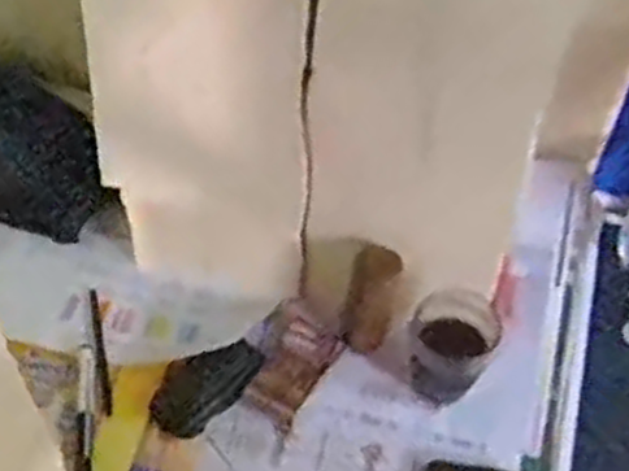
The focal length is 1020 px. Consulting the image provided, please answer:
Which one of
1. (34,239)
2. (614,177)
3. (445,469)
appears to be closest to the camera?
(445,469)

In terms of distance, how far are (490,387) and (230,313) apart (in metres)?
0.239

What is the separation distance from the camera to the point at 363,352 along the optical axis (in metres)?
0.928

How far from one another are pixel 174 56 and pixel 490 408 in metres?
0.403

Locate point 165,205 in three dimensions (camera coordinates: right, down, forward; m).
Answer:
(-0.134, -0.026, 0.901)

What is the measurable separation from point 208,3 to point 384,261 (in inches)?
10.22

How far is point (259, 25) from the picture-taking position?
2.440 feet

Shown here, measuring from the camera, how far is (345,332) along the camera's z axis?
0.922 metres

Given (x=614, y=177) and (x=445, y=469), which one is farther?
(x=614, y=177)

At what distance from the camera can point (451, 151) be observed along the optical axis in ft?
2.708

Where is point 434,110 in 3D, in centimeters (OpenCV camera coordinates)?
(8.7, -9.2, 80.5)

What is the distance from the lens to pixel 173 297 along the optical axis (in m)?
0.961

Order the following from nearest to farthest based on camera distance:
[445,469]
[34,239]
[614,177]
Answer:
1. [445,469]
2. [34,239]
3. [614,177]

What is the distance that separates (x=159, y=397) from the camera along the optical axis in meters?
0.881

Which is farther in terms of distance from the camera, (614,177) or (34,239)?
(614,177)

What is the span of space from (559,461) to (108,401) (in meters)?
0.394

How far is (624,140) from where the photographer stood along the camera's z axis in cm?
105.6

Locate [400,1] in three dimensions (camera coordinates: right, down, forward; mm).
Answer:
(56, -160, 743)

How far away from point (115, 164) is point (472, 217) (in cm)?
30.1

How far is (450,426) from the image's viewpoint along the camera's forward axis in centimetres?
88.9

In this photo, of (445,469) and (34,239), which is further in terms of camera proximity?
(34,239)

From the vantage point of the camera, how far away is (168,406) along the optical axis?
87.8 centimetres

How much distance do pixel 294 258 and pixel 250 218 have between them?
0.182 ft
